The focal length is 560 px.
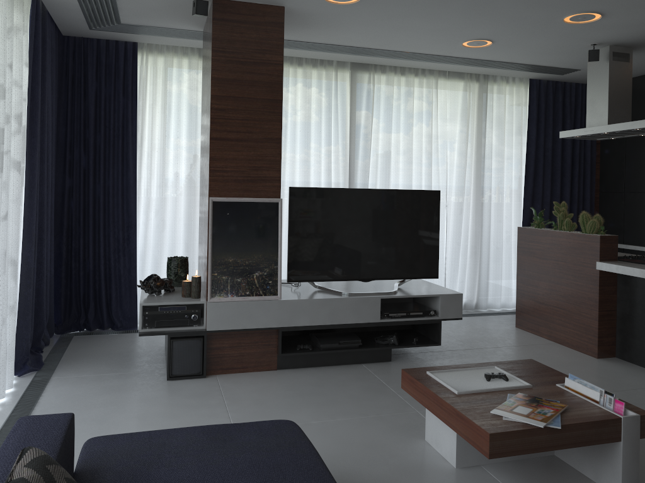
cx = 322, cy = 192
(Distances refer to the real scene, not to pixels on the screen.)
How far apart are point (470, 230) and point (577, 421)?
3854mm

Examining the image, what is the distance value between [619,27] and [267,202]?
2.96m

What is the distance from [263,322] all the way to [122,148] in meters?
2.19

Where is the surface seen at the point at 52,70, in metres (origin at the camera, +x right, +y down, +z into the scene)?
(-2.15, -0.97, 4.43)

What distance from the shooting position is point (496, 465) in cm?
259

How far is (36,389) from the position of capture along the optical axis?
3.43 metres

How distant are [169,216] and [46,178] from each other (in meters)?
1.25

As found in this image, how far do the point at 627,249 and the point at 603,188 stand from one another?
745mm

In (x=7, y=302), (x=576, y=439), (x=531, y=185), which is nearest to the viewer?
(x=576, y=439)

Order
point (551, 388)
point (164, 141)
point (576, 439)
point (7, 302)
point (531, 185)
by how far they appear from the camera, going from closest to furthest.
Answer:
point (576, 439), point (551, 388), point (7, 302), point (164, 141), point (531, 185)

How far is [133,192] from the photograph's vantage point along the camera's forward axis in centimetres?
496

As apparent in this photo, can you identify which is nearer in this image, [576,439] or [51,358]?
[576,439]

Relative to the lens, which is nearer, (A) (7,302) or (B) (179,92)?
(A) (7,302)

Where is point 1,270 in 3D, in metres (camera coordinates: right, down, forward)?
(-1.81, 0.44, 3.14)

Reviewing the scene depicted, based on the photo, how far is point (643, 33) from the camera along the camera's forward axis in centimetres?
434

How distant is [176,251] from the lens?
16.9ft

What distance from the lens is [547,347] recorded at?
4.63 meters

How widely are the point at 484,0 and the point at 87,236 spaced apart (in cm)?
376

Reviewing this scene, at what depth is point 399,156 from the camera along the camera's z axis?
5751mm

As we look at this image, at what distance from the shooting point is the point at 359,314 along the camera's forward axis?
13.2 ft

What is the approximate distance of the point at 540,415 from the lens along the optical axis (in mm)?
2295

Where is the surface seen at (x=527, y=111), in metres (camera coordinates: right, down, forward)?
(2.29, -0.90, 6.22)
